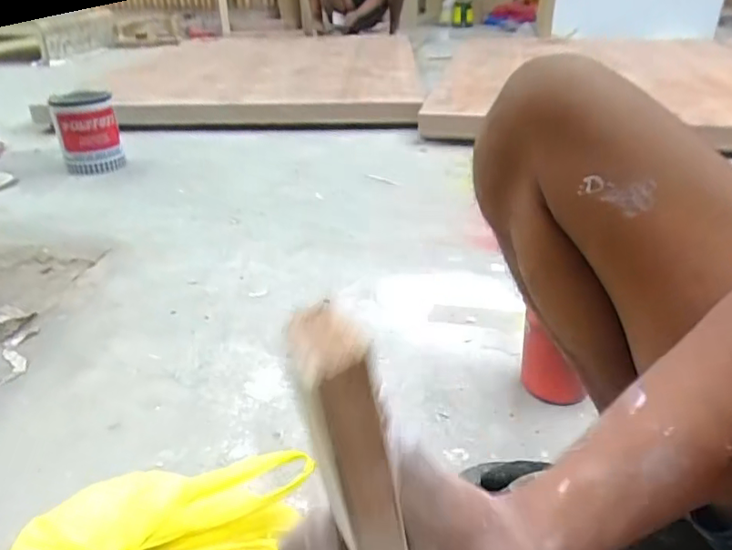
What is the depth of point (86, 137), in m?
1.526
